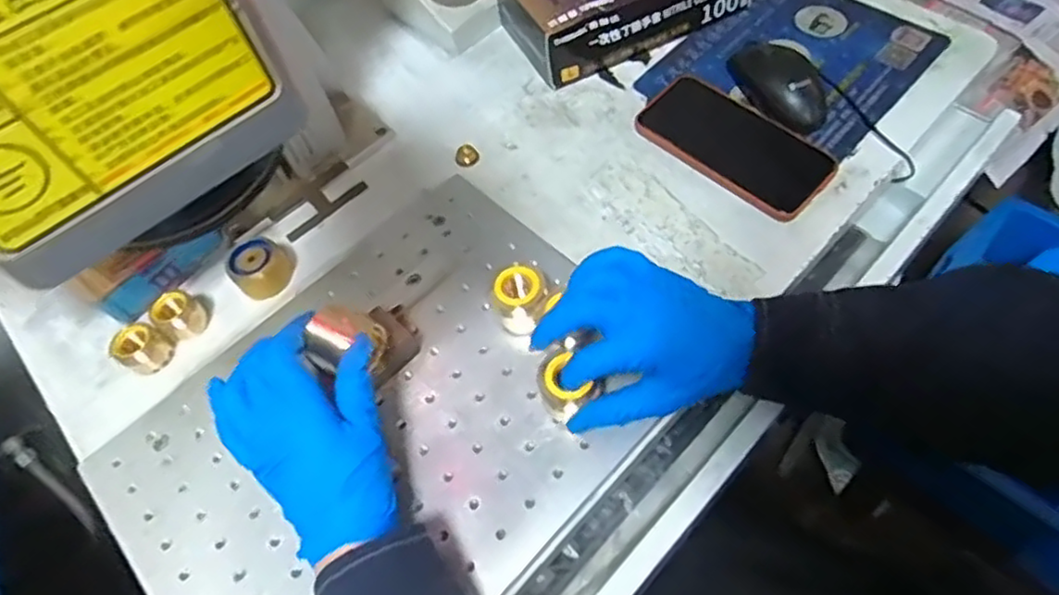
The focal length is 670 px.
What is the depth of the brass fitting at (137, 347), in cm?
48.7
